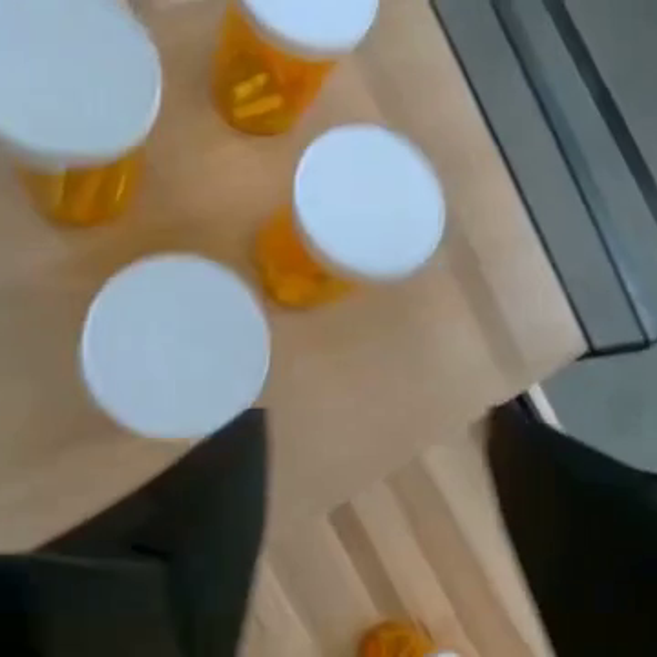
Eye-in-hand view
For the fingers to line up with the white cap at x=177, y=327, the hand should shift 5 cm to the left.
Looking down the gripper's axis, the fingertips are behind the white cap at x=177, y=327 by 4 cm.
